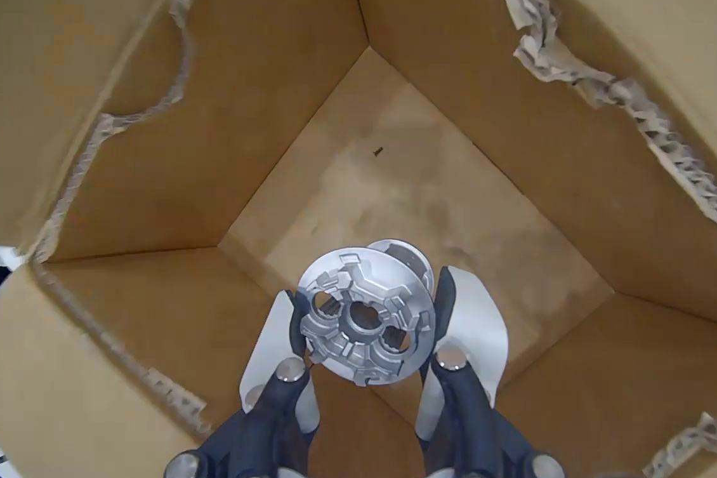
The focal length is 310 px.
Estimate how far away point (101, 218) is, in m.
0.16
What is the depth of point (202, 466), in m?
0.07
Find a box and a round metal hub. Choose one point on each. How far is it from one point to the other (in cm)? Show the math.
Box: pixel (218, 117), depth ≈ 18.2 cm
Round metal hub: pixel (367, 326), depth ≈ 11.9 cm
Difference in the image plane ≈ 14.7 cm
Depth difference = 18.2 - 11.9 = 6.3 cm
Distance = √(difference in the image plane² + depth difference²) = √(14.7² + 6.3²) = 16.0 cm
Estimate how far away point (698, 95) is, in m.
0.10
